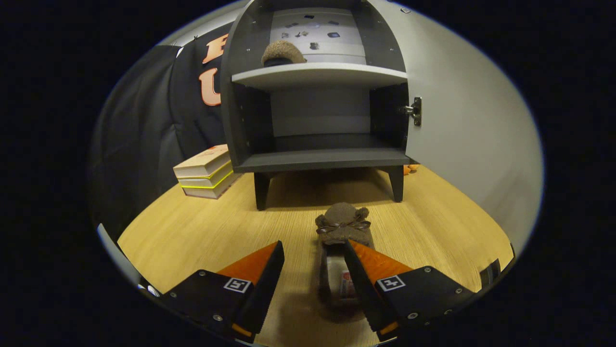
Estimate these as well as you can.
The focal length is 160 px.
Point to the open shoe cabinet.
(317,159)
Find the depth of point (377,95). [cm] Just the number.
37
camera to point (244,244) distance pls
[cm] Just the number.
24
